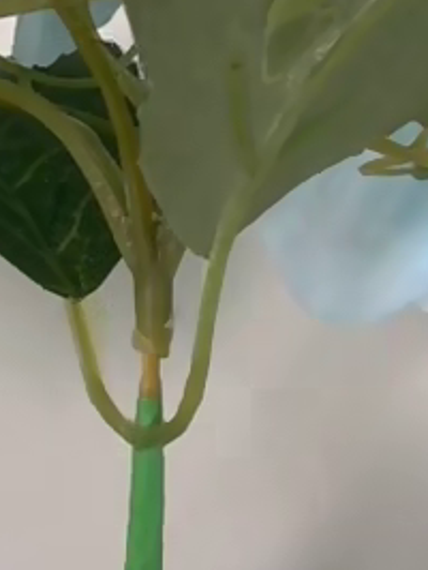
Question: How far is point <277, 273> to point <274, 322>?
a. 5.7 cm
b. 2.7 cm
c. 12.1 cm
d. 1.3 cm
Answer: d

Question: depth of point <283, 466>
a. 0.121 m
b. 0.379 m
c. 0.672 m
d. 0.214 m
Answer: d

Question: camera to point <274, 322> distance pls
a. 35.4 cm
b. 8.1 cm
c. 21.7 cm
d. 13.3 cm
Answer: c

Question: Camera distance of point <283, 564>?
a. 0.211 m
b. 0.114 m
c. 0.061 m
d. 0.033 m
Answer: a

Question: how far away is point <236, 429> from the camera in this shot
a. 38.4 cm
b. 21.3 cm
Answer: b

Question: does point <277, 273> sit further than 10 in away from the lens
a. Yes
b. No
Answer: b

